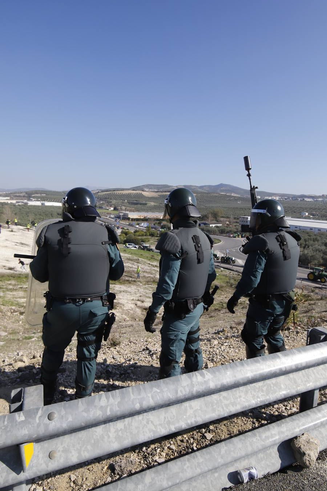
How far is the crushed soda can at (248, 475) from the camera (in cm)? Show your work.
Edge pixels: (237, 478), (257, 472)
Real size ≈ 12.3 cm
Apparent size = √((257 - 237)² + (478 - 472)²) = 21 px
Focal length ≈ 310 px
Distance from the camera = focal length · real size / apparent size = 310 · 12.3 / 21 = 181.6 cm
